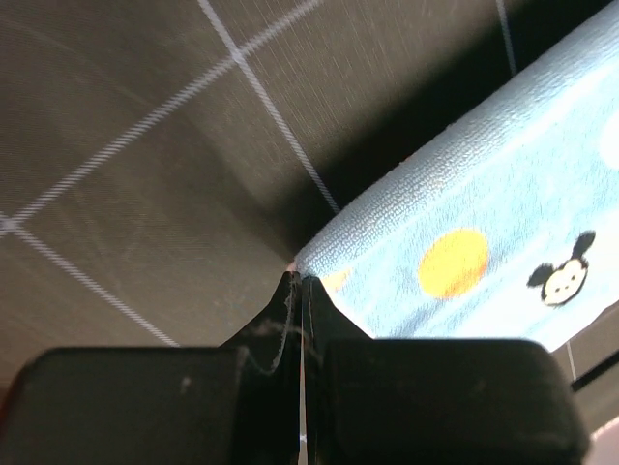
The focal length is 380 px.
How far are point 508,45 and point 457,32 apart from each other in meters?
0.028

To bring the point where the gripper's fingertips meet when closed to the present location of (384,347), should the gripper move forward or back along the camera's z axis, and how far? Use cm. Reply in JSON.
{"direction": "back", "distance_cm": 11.5}

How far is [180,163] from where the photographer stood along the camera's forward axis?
148mm

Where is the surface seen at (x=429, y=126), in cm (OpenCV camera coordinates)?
(5.5, -5.0, 17.6)

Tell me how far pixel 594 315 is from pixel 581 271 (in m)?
0.057

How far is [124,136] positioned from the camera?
0.450 ft

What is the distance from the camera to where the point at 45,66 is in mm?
120

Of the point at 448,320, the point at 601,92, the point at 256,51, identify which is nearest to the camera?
the point at 256,51

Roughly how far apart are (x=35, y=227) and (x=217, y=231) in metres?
0.068

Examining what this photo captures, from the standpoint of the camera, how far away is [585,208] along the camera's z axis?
224 mm

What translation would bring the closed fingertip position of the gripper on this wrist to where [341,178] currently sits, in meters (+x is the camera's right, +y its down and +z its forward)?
(0.018, -0.044, 0.025)

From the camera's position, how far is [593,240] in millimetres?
242

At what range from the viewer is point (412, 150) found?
0.588ft

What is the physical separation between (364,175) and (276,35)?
0.071 m

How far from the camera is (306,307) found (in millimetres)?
107

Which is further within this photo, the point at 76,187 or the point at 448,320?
the point at 448,320

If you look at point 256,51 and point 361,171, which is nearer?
point 256,51

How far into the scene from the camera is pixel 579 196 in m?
0.217

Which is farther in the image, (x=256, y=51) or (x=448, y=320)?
(x=448, y=320)

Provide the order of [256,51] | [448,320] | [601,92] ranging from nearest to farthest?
1. [256,51]
2. [601,92]
3. [448,320]

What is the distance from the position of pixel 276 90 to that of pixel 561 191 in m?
0.169

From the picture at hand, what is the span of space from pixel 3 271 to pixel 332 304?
132mm

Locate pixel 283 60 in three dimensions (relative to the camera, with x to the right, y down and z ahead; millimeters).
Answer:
(-10, -65, 142)

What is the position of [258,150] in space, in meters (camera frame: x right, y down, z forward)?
(-0.021, -0.034, 0.156)

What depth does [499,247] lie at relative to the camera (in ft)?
0.712

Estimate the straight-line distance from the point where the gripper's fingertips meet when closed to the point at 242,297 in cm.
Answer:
5.1

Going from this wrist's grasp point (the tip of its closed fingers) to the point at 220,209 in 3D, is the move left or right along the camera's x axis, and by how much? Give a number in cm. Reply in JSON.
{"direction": "left", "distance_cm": 3.5}
